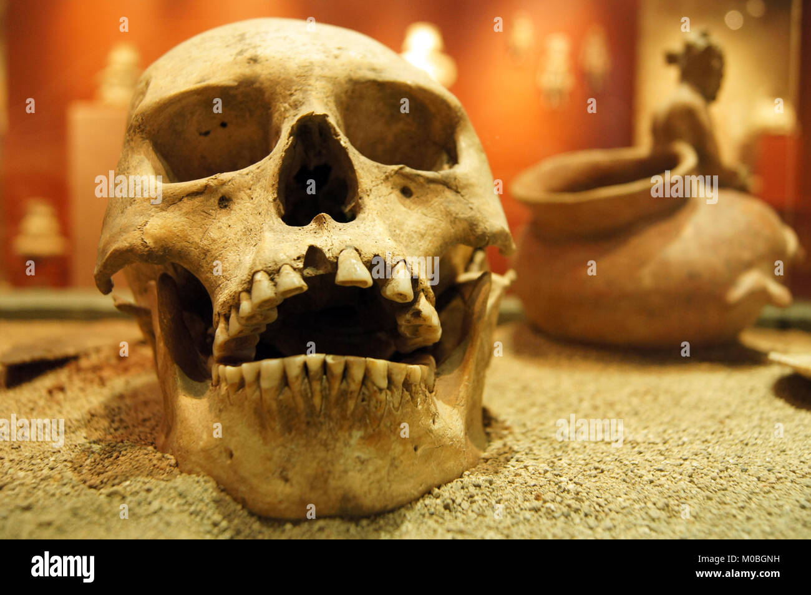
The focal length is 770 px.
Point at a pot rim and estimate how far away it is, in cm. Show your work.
Location: (601, 191)
Endpoints: (511, 191), (697, 155)
Size in pixels = √((697 − 511)² + (191 − 155)²) = 189 px
Real size ≈ 13.0 cm
Distance = focal length × real size / size in pixels = 770 × 13.0 / 189 = 53.0 cm
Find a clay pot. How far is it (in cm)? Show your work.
Location: (644, 253)
Endpoints: (524, 234), (780, 278)
Size in pixels = √((780 − 524)² + (278 − 234)²) = 260 px
Real size ≈ 17.0 cm
Distance = focal length × real size / size in pixels = 770 × 17.0 / 260 = 50.3 cm
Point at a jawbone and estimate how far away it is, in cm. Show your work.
Location: (333, 426)
Endpoints: (163, 451), (479, 402)
Size in pixels = √((479 − 163)² + (451 − 402)²) = 320 px
Real size ≈ 11.3 cm
Distance = focal length × real size / size in pixels = 770 × 11.3 / 320 = 27.2 cm
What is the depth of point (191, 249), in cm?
29.6
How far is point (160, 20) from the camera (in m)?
0.561
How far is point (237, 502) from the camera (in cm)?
27.3
